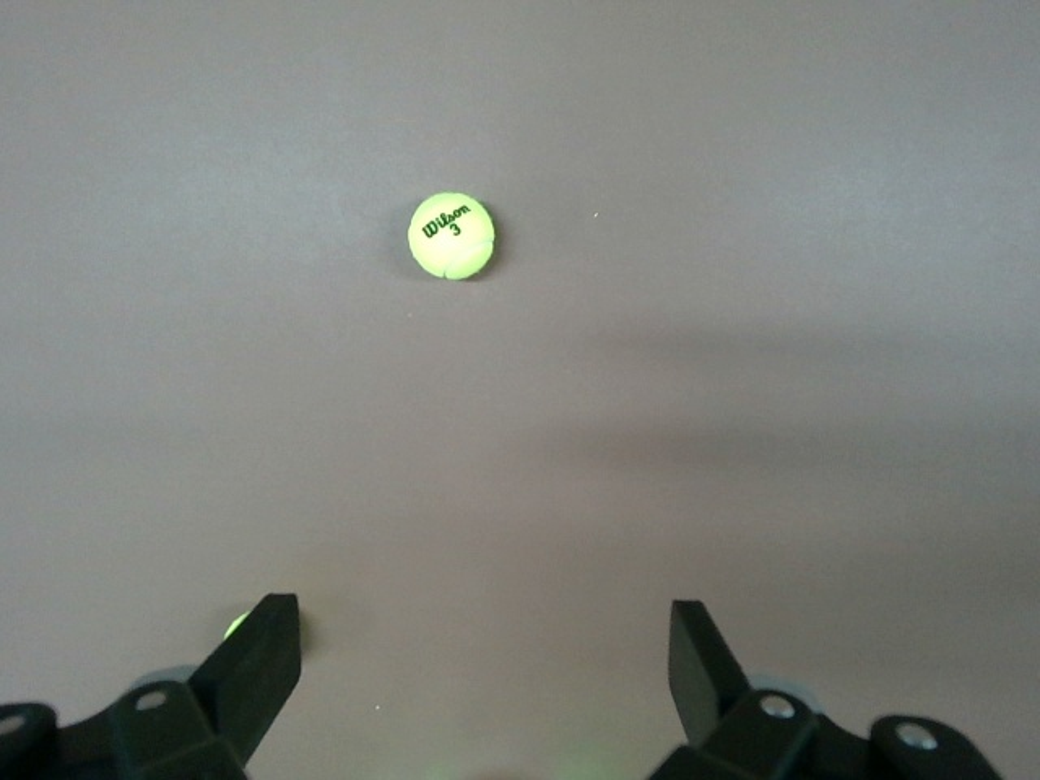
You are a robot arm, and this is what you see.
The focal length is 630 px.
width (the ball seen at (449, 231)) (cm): 7
